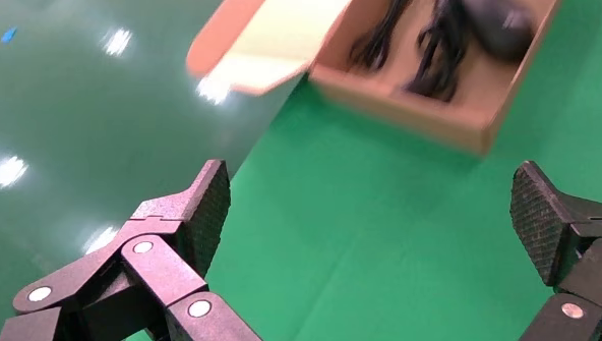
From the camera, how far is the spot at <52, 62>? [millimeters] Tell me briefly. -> 723mm from the camera.
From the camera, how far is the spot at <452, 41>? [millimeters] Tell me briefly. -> 409mm from the camera.
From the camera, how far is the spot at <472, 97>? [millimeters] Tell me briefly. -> 399mm from the camera.
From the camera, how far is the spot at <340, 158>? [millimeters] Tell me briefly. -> 432mm from the camera.
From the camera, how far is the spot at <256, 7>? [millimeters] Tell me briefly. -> 559mm from the camera.
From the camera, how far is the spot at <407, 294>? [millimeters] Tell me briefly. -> 360mm from the camera.
